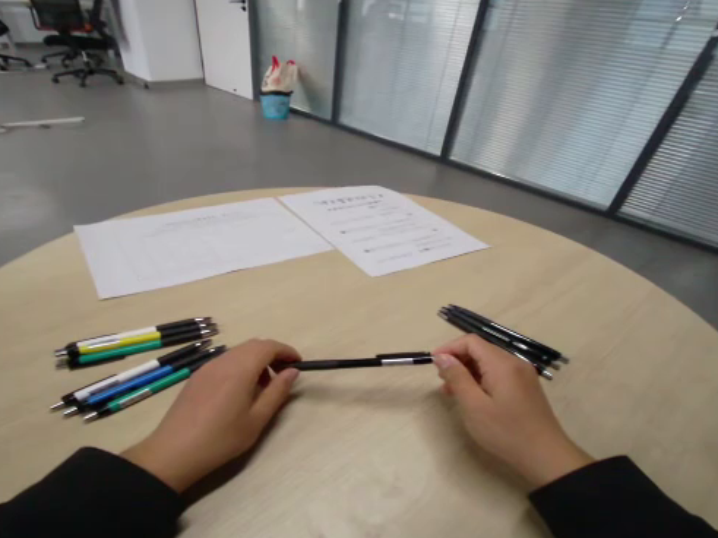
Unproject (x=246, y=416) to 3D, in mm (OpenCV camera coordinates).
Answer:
(-82, 140, 349)

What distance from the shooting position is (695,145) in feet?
8.78

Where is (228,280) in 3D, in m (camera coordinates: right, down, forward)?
(-0.160, 0.018, 0.573)

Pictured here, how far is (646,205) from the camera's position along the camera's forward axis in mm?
2548

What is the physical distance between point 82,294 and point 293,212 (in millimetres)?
333

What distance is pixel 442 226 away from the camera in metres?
0.74

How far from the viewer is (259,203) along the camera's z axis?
75.9 centimetres

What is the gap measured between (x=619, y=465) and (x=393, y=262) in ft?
1.24

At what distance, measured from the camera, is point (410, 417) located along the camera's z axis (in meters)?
0.42

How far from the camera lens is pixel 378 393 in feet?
1.46

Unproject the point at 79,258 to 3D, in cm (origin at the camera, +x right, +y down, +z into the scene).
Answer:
(-35.0, -1.9, 57.9)

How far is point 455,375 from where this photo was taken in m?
0.38

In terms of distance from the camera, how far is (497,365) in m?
0.36

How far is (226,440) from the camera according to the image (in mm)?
336
